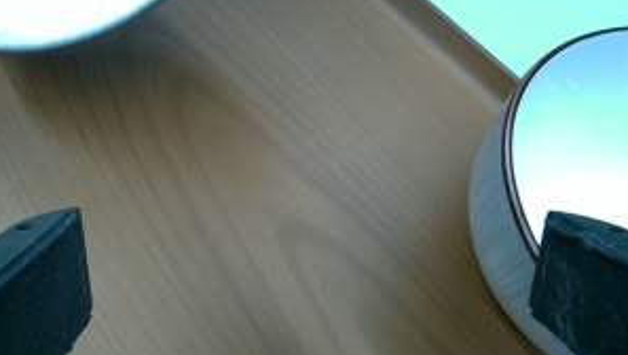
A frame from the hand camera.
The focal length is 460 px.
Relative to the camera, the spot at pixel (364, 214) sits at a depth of 18.9 cm.
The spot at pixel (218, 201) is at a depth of 18.6 cm.
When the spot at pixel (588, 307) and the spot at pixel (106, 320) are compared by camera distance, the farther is the spot at pixel (106, 320).
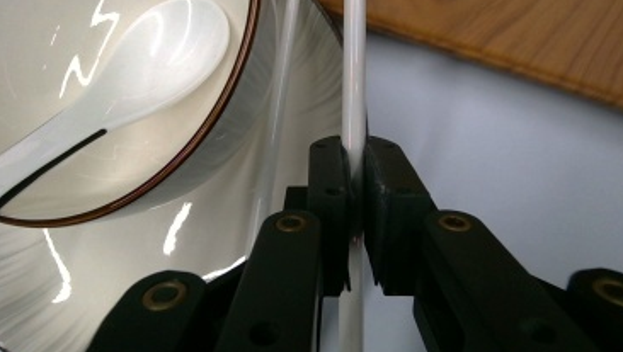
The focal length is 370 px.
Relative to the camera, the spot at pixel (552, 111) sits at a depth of 14.2 cm.
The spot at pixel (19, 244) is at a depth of 16.9 cm.
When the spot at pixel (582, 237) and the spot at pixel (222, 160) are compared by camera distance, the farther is the spot at pixel (582, 237).
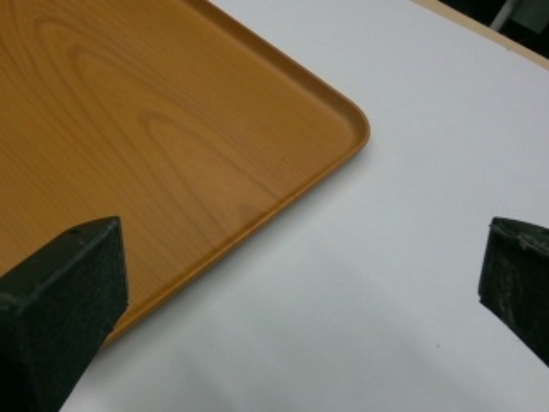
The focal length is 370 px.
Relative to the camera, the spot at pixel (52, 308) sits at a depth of 6.3 cm.
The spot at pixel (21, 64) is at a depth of 25.4 cm.
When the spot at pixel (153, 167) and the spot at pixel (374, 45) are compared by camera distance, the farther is the spot at pixel (374, 45).
